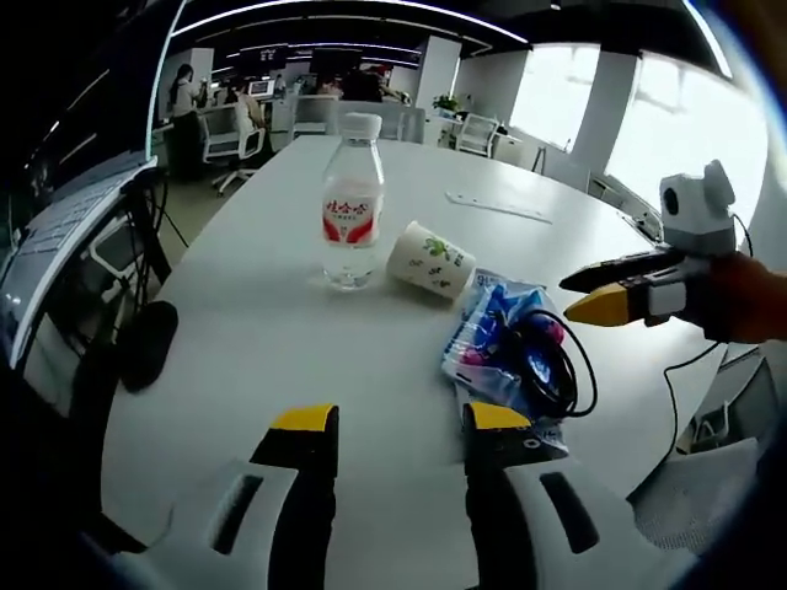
Prompt: Test: the paper cup width greater than 0.1m? Return a boolean.
Response: false

Prompt: What's your best estimate of how long the paper cup is?
Response: I make the paper cup about 0.082m.

Prompt: Can you tell me whether the bottle or the paper cup is closer to the camera?
Response: The bottle, it seems.

